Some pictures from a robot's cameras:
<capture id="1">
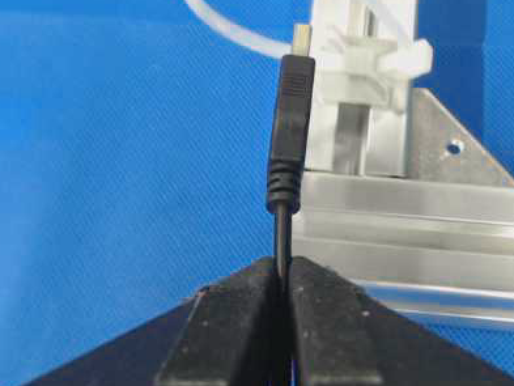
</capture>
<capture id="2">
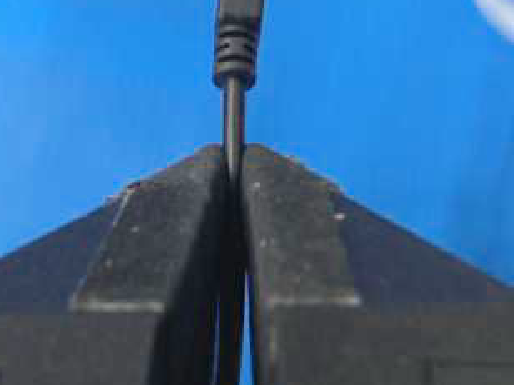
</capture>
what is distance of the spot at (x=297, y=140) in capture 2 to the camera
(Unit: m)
~0.253 metres
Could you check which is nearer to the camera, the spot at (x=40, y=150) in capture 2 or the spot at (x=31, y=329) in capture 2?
the spot at (x=31, y=329) in capture 2
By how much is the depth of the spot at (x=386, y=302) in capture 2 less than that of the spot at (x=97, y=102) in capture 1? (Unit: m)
0.179 metres
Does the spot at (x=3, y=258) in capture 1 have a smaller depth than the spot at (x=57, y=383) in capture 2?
no
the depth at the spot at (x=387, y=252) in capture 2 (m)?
~0.099 metres
